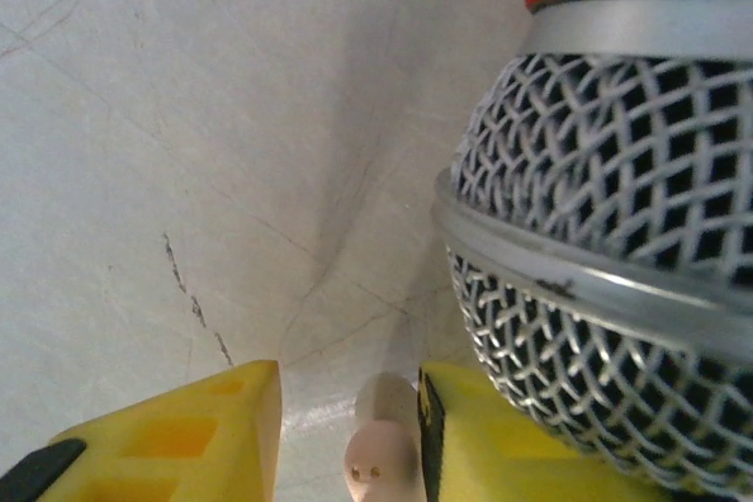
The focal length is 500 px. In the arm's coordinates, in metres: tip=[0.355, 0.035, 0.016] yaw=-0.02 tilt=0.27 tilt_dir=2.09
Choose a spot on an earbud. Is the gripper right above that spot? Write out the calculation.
Earbud: pixel (379, 465)
Where the gripper would land: (353, 371)
Gap right in the image ≈ 0.006 m
Gap up in the image ≈ -0.012 m
Image right, in the arm's axes = (cos(yaw), sin(yaw)) = (cos(-0.02), sin(-0.02)) = (1.000, -0.020)
Image up, in the arm's axes = (-sin(yaw), cos(yaw)) = (0.020, 1.000)
Move = gap right × image right + gap up × image up = 0.006 × (1.000, -0.020) + (-0.012) × (0.020, 1.000) = (0.006, -0.012) m
Target = tip + move = (0.355, 0.035) + (0.006, -0.012) = (0.361, 0.023) m
Length of the move = √(0.006² + (-0.012)²) = 0.013 m
Lined up (within 0.02 m)? 0.013 < 0.02, so yes
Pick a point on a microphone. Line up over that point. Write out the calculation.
Microphone: pixel (601, 212)
Where the gripper would land: (353, 371)
Gap right in the image ≈ 0.029 m
Gap up in the image ≈ 0.044 m
Image right, in the arm's axes = (cos(yaw), sin(yaw)) = (cos(-0.02), sin(-0.02)) = (1.000, -0.020)
Image up, in the arm's axes = (-sin(yaw), cos(yaw)) = (0.020, 1.000)
Move = gap right × image right + gap up × image up = 0.029 × (1.000, -0.020) + 0.044 × (0.020, 1.000) = (0.030, 0.043) m
Target = tip + move = (0.355, 0.035) + (0.030, 0.043) = (0.385, 0.078) m
Length of the move = √(0.030² + 0.043²) = 0.052 m
Lined up before the move (within 0.02 m)? 0.052 ≥ 0.02, so no
